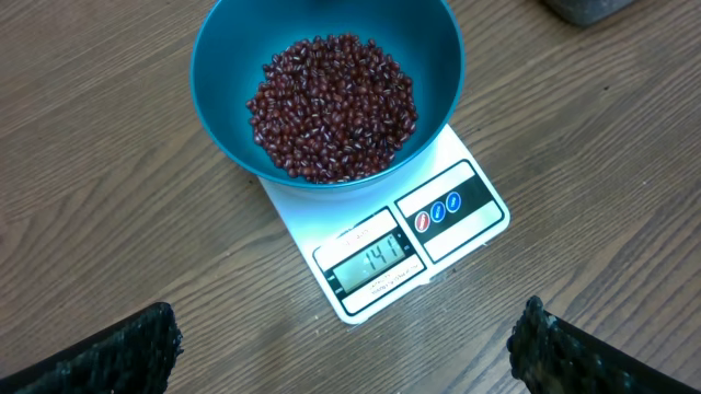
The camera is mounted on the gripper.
Operator: What's the camera depth reading for the blue bowl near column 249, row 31?
Robot: 25cm
Operator: What is the remaining forward travel for the fingers to reach the display near column 383, row 253?
Robot: 15cm
Operator: Using the camera on the wrist, should the hand be nudged up or down to point right at the blue bowl?
Robot: up
Operator: Relative to the gripper, how far over to the left or right is the blue bowl?
Robot: 7cm left
Operator: From the wrist camera, does the display near column 383, row 253 show up left or right of the gripper?
Robot: right
